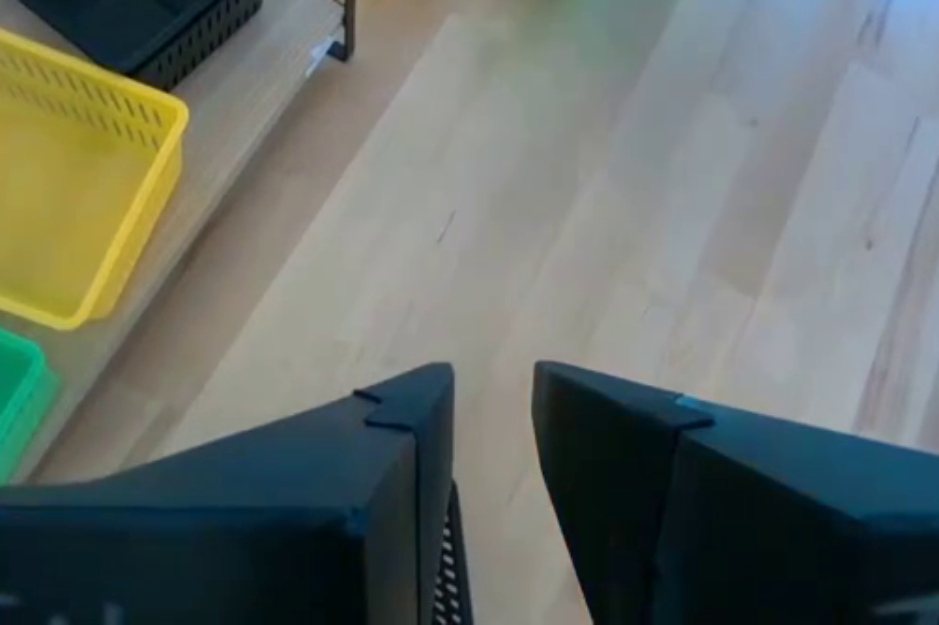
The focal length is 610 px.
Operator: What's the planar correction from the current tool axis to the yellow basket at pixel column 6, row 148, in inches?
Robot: left by 8.8, up by 0.8
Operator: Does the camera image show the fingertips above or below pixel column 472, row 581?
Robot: above
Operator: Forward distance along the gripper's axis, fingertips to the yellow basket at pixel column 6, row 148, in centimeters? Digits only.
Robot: 20.9
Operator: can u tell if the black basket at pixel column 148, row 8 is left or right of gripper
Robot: left
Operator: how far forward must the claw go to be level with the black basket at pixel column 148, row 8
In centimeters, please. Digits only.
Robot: 26.8
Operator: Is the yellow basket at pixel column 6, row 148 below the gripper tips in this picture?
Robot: no
